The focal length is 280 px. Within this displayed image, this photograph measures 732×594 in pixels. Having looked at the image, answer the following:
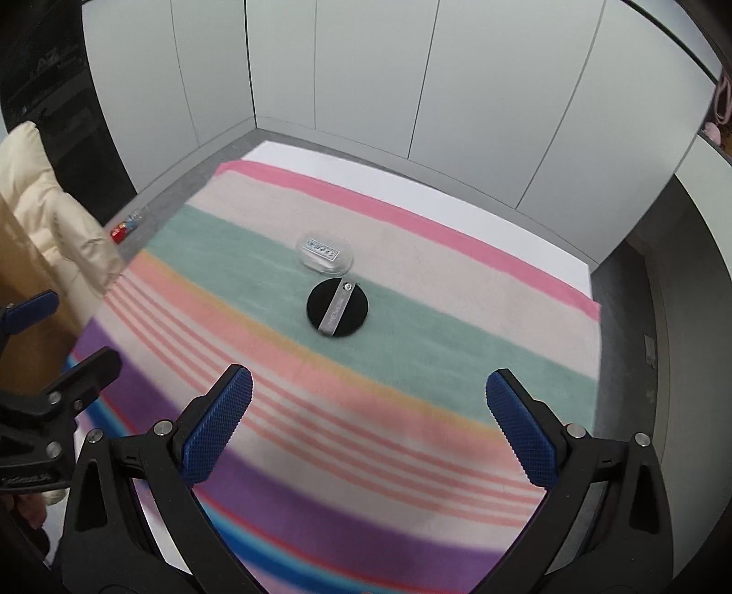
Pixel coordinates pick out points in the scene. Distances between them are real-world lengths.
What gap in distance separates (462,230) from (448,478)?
26.3 centimetres

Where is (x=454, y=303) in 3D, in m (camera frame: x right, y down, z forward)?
(0.084, 0.015, 0.262)

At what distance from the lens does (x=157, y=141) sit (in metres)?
0.817

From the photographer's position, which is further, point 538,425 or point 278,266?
point 278,266

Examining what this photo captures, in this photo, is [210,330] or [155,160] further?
[155,160]

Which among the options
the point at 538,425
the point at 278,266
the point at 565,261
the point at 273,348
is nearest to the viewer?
the point at 538,425

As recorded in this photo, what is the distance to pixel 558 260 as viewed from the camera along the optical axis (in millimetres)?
311

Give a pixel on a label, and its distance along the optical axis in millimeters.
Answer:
[324, 253], 262 millimeters

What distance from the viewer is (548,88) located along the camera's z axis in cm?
54.0

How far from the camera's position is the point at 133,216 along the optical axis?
856 mm

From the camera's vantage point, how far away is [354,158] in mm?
1139

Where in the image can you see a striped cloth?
(411, 365)

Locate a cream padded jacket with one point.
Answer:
(45, 214)

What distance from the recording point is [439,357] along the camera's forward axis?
232mm

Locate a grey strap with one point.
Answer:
(338,309)

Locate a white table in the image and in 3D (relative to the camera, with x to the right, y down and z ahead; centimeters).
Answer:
(434, 192), at (8.9, -12.6, 35.0)

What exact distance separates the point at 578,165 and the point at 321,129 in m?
1.053

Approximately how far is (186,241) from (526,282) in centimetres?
39.3

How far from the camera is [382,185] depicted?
347 millimetres

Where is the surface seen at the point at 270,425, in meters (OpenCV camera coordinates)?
(-0.075, 0.106, 0.190)

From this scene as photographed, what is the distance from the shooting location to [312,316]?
23.7 cm

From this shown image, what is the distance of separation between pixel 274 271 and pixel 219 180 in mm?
190
